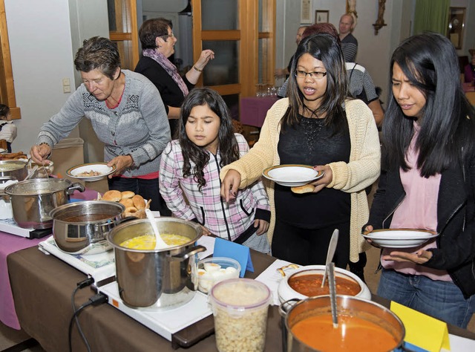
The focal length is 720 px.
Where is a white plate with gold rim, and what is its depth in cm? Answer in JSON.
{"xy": [400, 237], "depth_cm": 214.0}
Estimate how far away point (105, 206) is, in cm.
251.6
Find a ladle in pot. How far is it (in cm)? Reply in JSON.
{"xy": [332, 292], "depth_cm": 178.4}
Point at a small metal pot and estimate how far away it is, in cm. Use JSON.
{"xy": [156, 264], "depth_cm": 195.5}
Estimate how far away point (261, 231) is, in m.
2.995
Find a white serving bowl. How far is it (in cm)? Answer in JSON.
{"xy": [316, 269], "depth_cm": 214.8}
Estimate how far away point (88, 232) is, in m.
2.360
